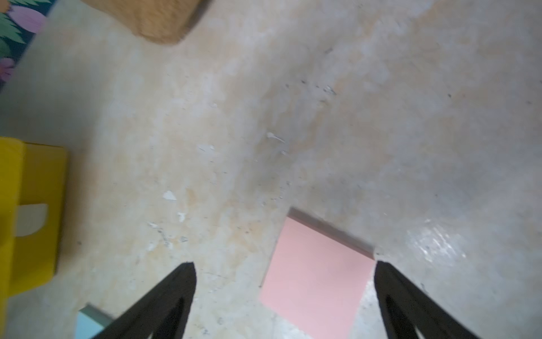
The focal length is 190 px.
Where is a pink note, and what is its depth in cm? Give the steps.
Position in the image: (319, 273)
Opposite edges: (270, 266), (359, 300)
Size in pixels = √((359 - 270)² + (300 - 266)²) = 95 px
True size ≈ 7.8 cm
Distance = focal length × true size / size in pixels = 190 × 7.8 / 95 = 15.6 cm
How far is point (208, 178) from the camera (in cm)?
20.6
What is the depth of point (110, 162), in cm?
25.7
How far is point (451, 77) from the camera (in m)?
0.143
